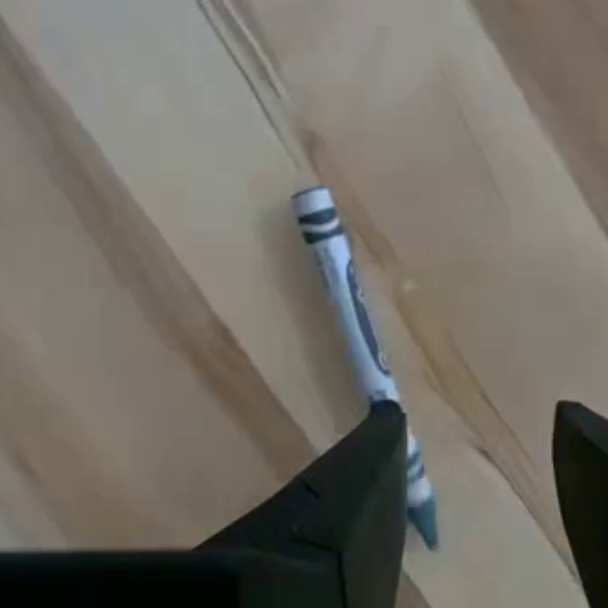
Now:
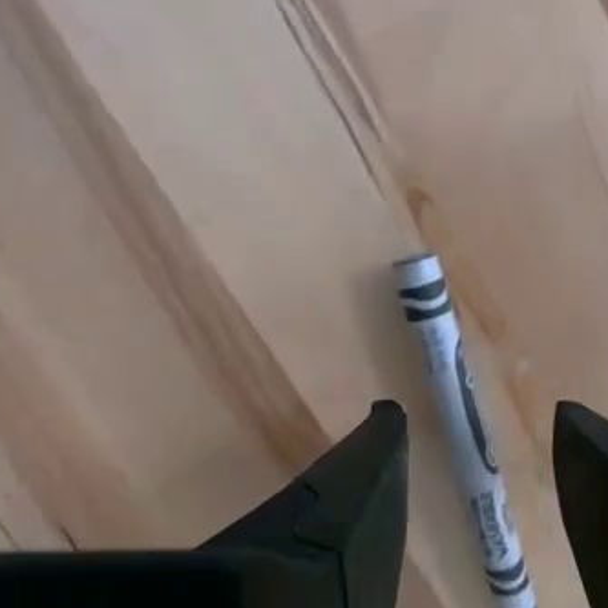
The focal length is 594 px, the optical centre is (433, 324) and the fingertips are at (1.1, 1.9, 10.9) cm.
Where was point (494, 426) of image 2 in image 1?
[386, 336]
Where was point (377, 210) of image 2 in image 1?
[277, 153]
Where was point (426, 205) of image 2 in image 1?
[319, 147]
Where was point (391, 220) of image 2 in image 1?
[290, 160]
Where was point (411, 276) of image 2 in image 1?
[307, 204]
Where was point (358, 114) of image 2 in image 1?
[261, 76]
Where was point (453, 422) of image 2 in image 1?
[347, 330]
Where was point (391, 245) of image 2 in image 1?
[291, 182]
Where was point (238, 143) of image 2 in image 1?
[158, 102]
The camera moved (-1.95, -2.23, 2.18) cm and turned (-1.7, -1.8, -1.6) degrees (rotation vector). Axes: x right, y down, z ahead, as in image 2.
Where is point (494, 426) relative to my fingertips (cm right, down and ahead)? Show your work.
Same point in image 1: (386, 336)
Lens distortion: small
Without the rotation = (386, 336) rotated by (1.7, 1.8, 1.6) degrees = (405, 317)
Disparity in y = 317 − 426 = -109 px
Pixels from centre = 317 − 324 = -7 px
Depth = (focal length × move down − pixels from centre × move ahead) / disparity = (594 × (-2.23) − (-7) × 2.18) / (-109) = (-1324.62 − (-15.26)) / (-109) = -1309.36 / (-109) = 12.0 cm
Right of the camera = (x − centre x) × depth / focal length = (494 − 433) × 12.0 / 594 = 1.2 cm
Down from the camera = (y − centre y) × depth / focal length = (426 − 324) × 12.0 / 594 = 2.1 cm
From the fingertips = (right, down, depth) − fingertips = (1.2, 2.1, 12.0) − (1.1, 1.9, 10.9) = (0.1, 0.2, 1.1) cm
Is that point where the fingertips would close? maybe
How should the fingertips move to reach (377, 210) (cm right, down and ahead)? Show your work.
Same point in image 1: (277, 153)
Lens distortion: small
Without the rotation = (277, 153) rotated by (1.7, 1.8, 1.6) degrees = (301, 131)
Disparity in y = 131 − 210 = -79 px
Pixels from centre = 131 − 324 = -193 px
Depth = (focal length × move down − pixels from centre × move ahead) / disparity = (594 × (-2.23) − (-193) × 2.18) / (-79) = (-1324.62 − (-420.74)) / (-79) = -903.88 / (-79) = 11.4 cm
Right of the camera = (x − centre x) × depth / focal length = (377 − 433) × 11.4 / 594 = -1.1 cm
Down from the camera = (y − centre y) × depth / focal length = (210 − 324) × 11.4 / 594 = -2.2 cm
From the fingertips = (right, down, depth) − fingertips = (-1.1, -2.2, 11.4) − (1.1, 1.9, 10.9) = (-2.2, -4.1, 0.5) cm
Is that point where the fingertips would close? no
